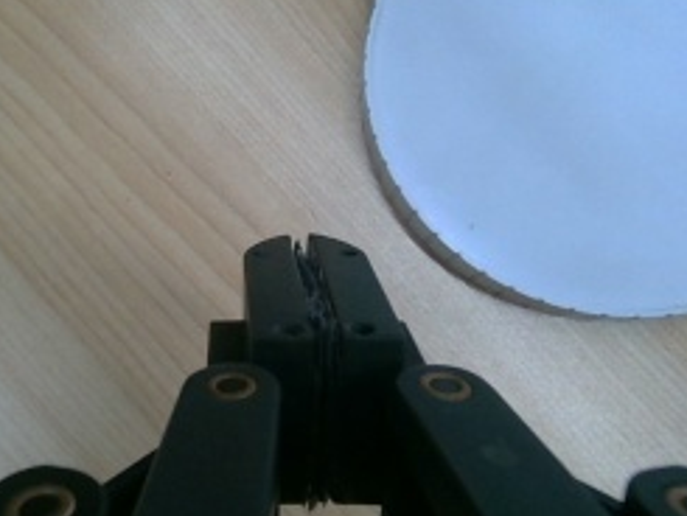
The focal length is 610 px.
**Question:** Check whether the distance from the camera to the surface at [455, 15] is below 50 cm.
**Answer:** yep

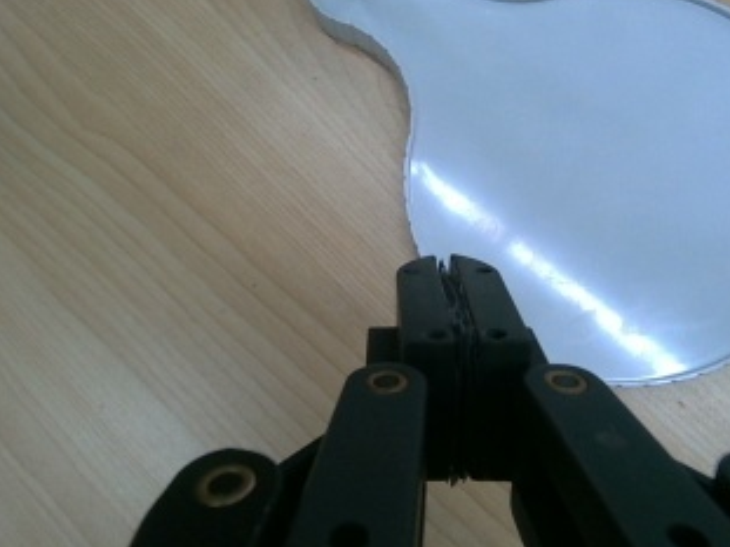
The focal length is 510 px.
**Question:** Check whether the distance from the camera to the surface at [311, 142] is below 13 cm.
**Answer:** nope

